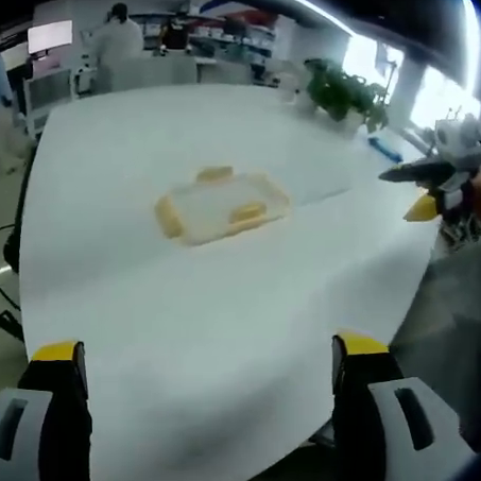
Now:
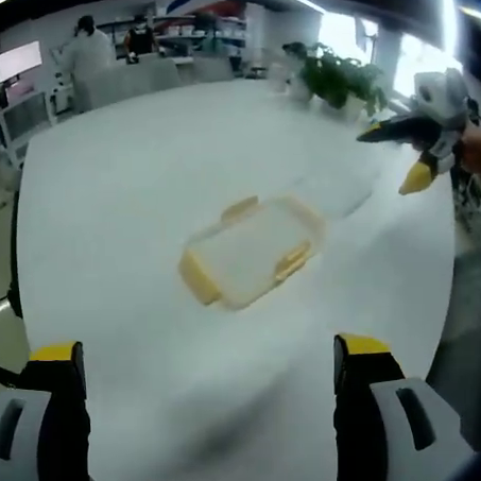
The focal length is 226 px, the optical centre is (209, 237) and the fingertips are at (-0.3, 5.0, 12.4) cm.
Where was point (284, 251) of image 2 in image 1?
[239, 205]
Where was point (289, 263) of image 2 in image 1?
[243, 217]
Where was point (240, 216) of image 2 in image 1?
[214, 182]
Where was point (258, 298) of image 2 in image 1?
[213, 241]
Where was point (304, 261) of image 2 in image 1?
[260, 222]
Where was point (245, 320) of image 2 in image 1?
[198, 254]
